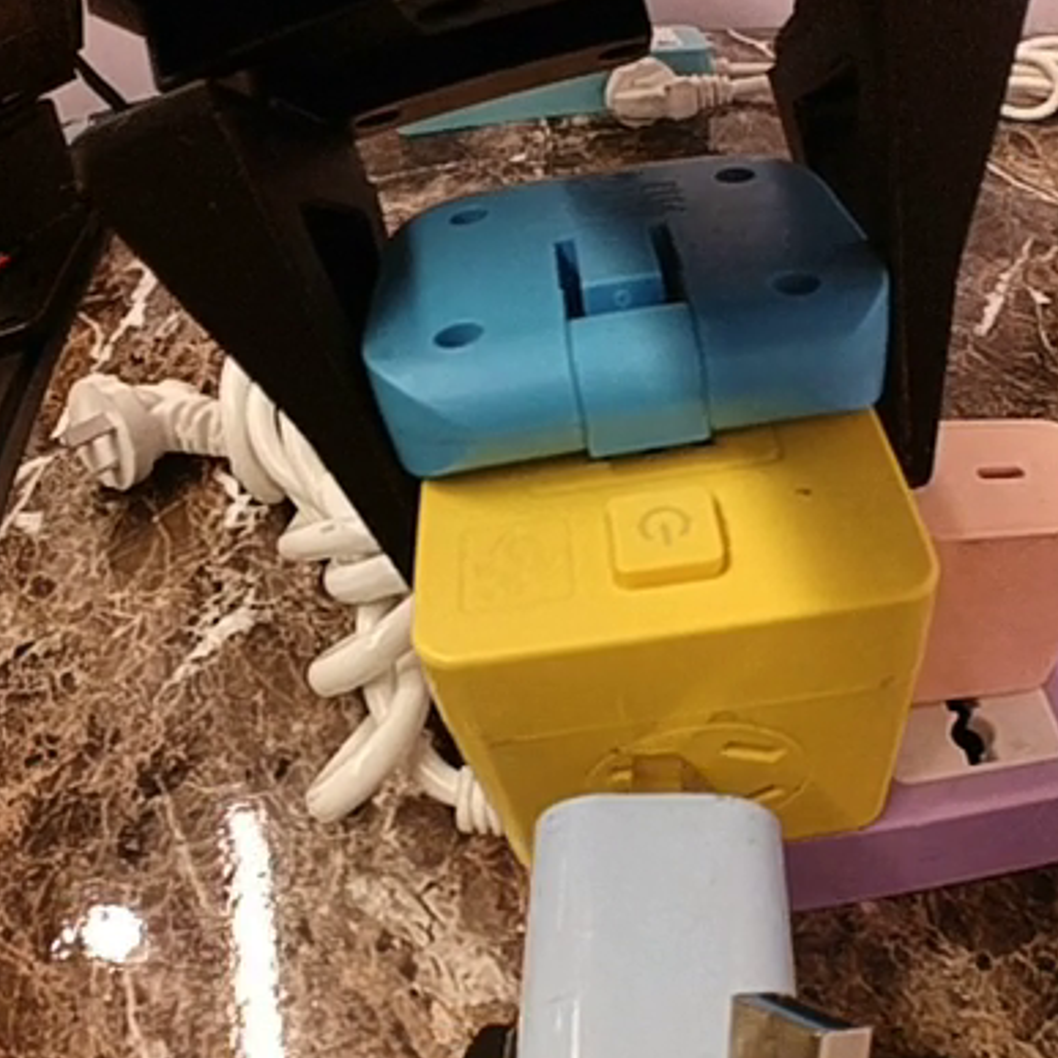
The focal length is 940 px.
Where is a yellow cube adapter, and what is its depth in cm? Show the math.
Location: (703, 611)
Endpoints: (432, 688), (931, 607)
Size in the image = sqrt((931 - 432)^2 + (688 - 607)^2) = 506 px
Actual size ≈ 5.5 cm
Distance from the camera = focal length * actual size / size in the image = 940 * 5.5 / 506 = 10.2 cm
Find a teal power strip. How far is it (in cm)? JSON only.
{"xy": [679, 45], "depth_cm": 41.0}
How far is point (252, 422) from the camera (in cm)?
20.8
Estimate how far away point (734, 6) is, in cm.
54.3
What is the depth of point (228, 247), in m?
0.091
